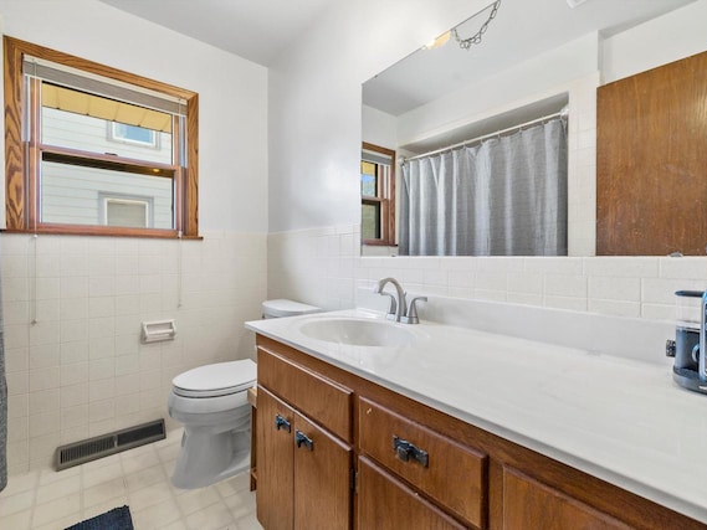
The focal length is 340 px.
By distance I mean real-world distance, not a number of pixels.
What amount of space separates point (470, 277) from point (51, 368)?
2.14 meters

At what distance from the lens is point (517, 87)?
1099 millimetres

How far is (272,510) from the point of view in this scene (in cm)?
120

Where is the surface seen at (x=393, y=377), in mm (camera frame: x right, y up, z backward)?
(86, -240, -715)

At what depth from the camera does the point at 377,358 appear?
86 centimetres

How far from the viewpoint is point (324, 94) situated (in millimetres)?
1957

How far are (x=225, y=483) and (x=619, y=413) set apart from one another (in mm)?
1751

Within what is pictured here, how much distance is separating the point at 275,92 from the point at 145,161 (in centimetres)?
98

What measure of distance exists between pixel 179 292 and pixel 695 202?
238cm

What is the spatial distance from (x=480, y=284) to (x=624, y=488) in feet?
2.65

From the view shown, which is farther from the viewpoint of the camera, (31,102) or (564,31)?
(31,102)

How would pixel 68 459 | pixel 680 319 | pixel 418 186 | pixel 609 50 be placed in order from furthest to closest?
pixel 68 459 → pixel 418 186 → pixel 609 50 → pixel 680 319

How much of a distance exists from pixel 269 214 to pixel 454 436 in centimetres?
218

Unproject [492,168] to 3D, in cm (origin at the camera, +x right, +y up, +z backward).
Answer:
(49, 34, -118)

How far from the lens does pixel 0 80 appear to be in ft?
5.58

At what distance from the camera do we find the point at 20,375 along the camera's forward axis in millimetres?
1753

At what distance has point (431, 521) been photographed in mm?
633

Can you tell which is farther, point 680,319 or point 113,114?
point 113,114

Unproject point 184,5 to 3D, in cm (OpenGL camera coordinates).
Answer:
(-93, 144, -192)

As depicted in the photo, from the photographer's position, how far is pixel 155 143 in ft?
7.23

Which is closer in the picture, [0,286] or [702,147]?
[702,147]

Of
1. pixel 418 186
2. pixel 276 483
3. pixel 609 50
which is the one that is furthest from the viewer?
pixel 418 186

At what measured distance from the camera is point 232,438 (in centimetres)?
185
